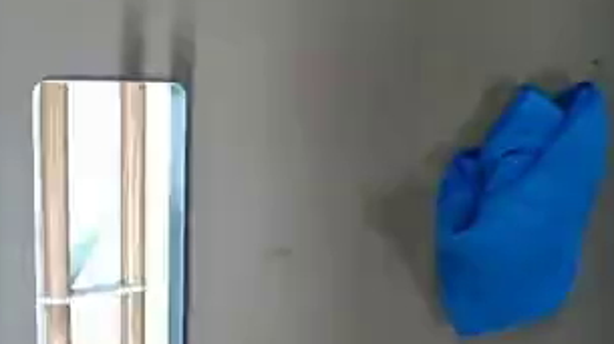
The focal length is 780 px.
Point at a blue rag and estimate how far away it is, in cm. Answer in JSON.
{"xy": [514, 200], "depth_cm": 52.1}
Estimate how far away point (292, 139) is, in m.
0.55
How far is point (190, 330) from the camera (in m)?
0.58
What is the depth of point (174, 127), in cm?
54.0
